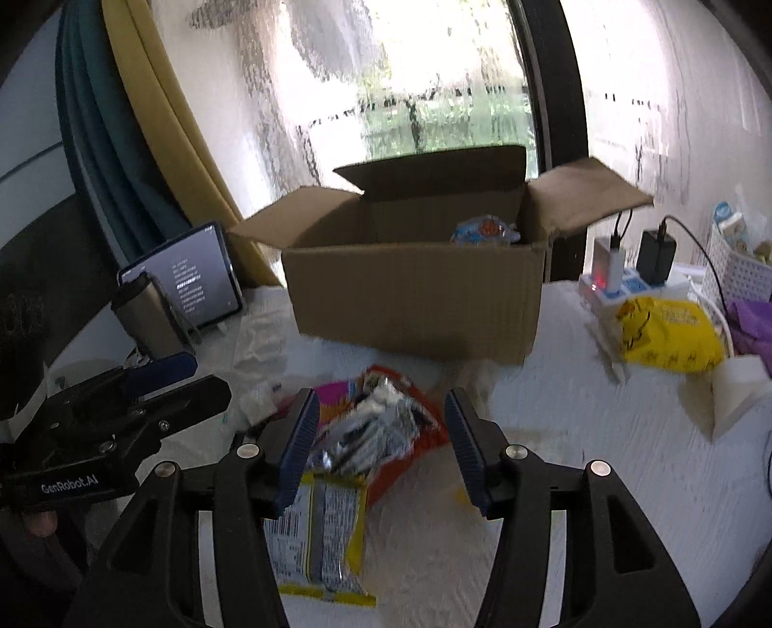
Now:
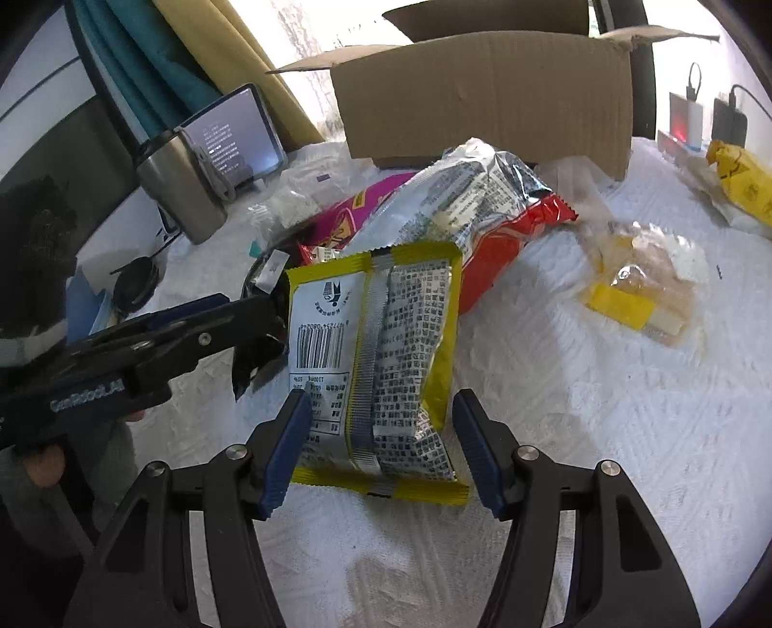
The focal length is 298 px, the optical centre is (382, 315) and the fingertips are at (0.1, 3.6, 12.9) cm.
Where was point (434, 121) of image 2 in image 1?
[366, 317]
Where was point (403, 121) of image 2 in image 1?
[340, 313]
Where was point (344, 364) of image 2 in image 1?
[298, 536]
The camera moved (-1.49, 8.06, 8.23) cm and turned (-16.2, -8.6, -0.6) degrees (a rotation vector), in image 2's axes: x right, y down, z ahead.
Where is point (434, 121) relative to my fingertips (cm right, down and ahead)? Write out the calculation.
In image 1: (366, 317)
Lens distortion: too large to triangulate
Depth by eye ≈ 20.9 cm
Right of the camera ≈ 4.5 cm
Down from the camera ≈ -16.3 cm
From the fingertips = (right, down, depth) - fingertips = (4.5, -16.3, 20.9) - (0.1, 3.6, 12.9) = (4.4, -19.9, 8.0) cm
Between the fingers? no
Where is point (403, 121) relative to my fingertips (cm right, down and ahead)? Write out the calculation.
In image 1: (340, 313)
Lens distortion: too large to triangulate
Depth by eye ≈ 22.2 cm
Right of the camera ≈ 1.9 cm
Down from the camera ≈ -17.1 cm
From the fingertips = (right, down, depth) - fingertips = (1.9, -17.1, 22.2) - (0.1, 3.6, 12.9) = (1.8, -20.7, 9.3) cm
Between the fingers? no
